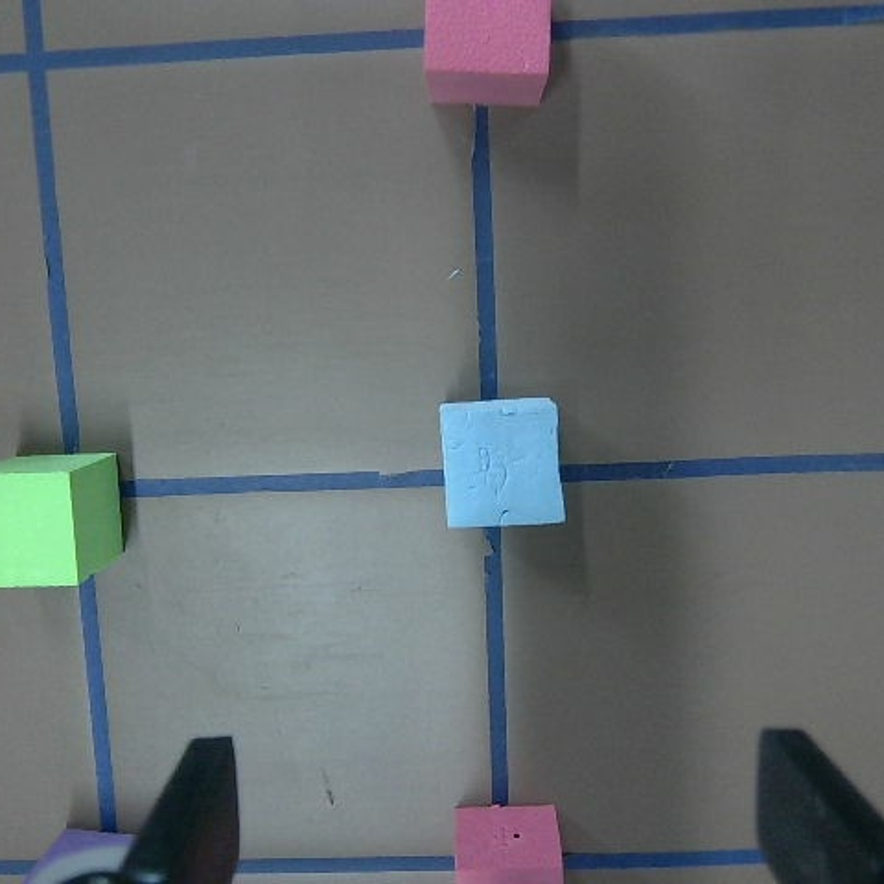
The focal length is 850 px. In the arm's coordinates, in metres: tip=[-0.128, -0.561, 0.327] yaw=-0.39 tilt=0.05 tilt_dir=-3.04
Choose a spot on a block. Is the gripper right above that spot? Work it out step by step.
Block: at (37, 516)
Going straight down, the gripper lands at: (472, 488)
Gap right in the picture ≈ -0.223 m
Gap up in the picture ≈ -0.013 m
Picture right, in the arm's axes = (cos(yaw), sin(yaw)) = (cos(-0.39), sin(-0.39)) = (0.925, -0.380)
Picture up, in the arm's axes = (-sin(yaw), cos(yaw)) = (0.380, 0.925)
Move = gap right · picture right + gap up · picture up = -0.223 · (0.925, -0.380) + (-0.013) · (0.380, 0.925) = (-0.211, 0.073) m
Target = tip + move = (-0.128, -0.561) + (-0.211, 0.073) = (-0.339, -0.488) m
Length of the move = √((-0.211)² + 0.073²) = 0.223 m
Lined up (within 0.02 m)? 0.223 ≥ 0.02, so no
